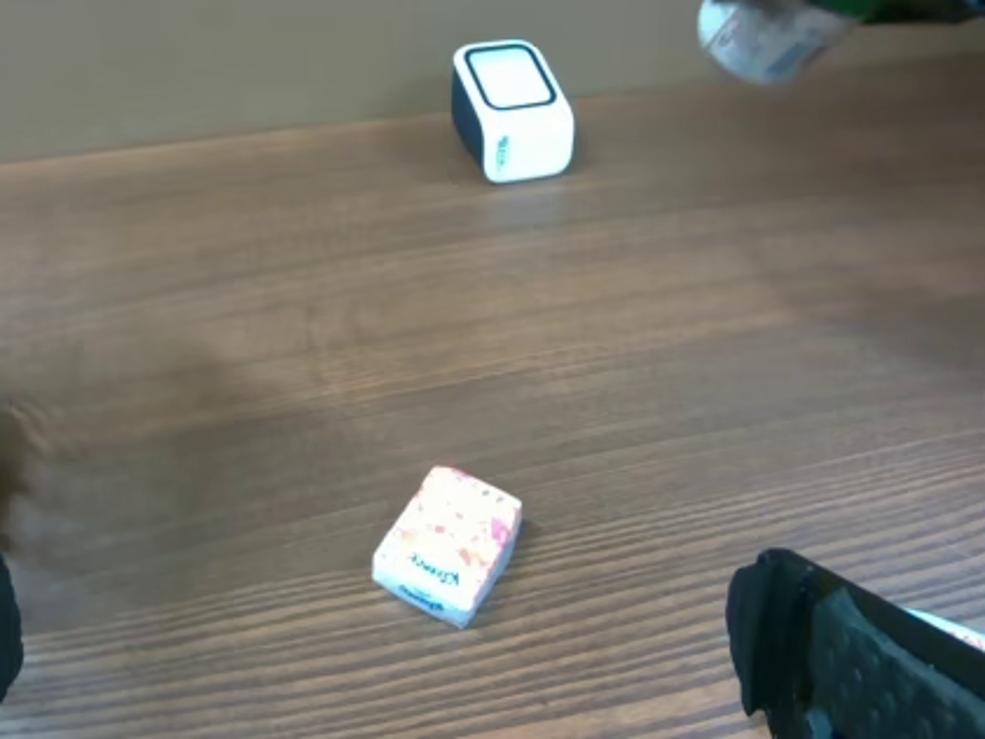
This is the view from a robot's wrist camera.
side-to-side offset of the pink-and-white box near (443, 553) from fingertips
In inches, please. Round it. 1in to the right
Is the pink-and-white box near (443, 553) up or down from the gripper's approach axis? down
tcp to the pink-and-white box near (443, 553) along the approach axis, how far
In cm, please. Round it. 23cm
